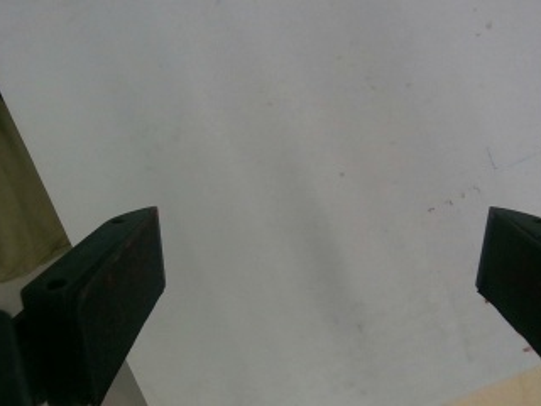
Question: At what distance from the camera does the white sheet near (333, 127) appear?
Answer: The z-distance from the camera to the white sheet near (333, 127) is 8.4 in.

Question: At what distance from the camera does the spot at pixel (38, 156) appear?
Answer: The z-distance from the camera to the spot at pixel (38, 156) is 8.7 in.

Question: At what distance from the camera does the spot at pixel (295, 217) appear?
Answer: The z-distance from the camera to the spot at pixel (295, 217) is 8.6 in.

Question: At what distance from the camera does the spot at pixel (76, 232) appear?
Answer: The z-distance from the camera to the spot at pixel (76, 232) is 8.8 in.

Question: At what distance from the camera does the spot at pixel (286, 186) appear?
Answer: The z-distance from the camera to the spot at pixel (286, 186) is 8.5 in.

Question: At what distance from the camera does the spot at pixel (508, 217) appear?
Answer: The z-distance from the camera to the spot at pixel (508, 217) is 3.3 in.

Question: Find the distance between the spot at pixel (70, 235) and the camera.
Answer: Relative to the camera, the spot at pixel (70, 235) sits at a depth of 8.8 in.

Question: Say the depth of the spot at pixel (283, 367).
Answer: The spot at pixel (283, 367) lies at roughly 8.8 in from the camera.

